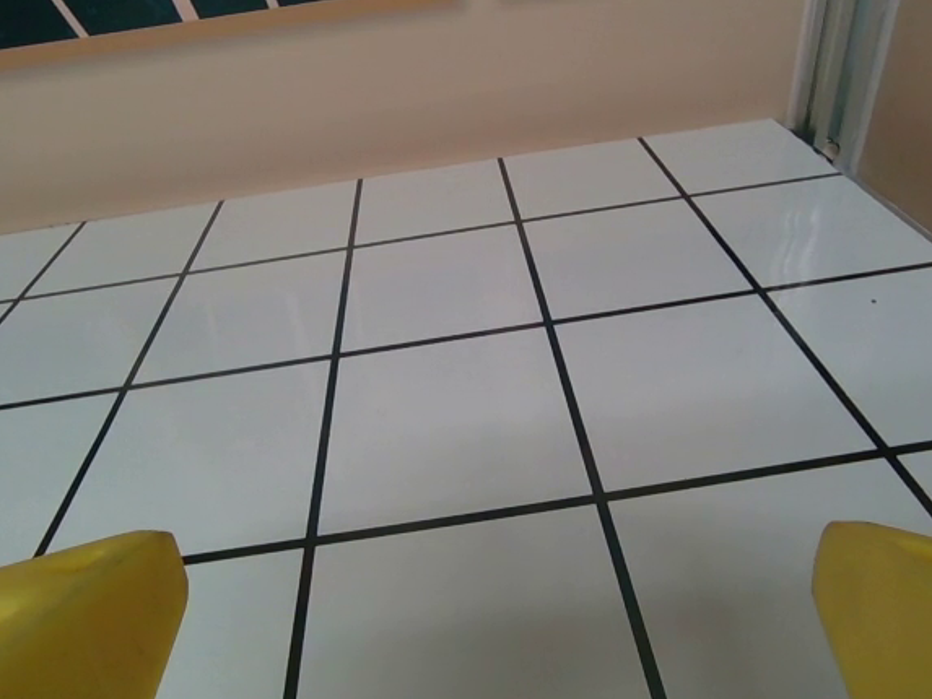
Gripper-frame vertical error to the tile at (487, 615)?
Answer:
It's 0.089 m down in the gripper's frame.
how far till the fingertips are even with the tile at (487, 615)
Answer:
Roughly 0.064 m ahead of the tips.
